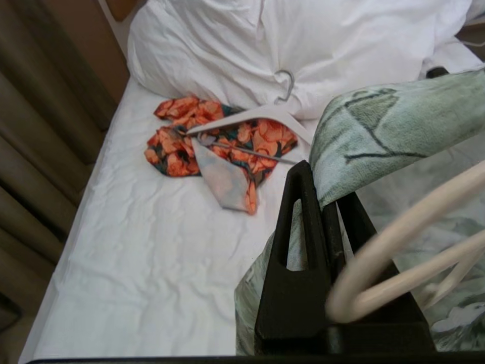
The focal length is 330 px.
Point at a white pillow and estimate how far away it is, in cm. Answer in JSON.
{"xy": [211, 47], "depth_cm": 88.1}
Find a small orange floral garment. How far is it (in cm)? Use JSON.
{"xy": [261, 135], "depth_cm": 85.9}
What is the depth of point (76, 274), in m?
0.69
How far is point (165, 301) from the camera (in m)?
0.62
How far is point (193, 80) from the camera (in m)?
0.94
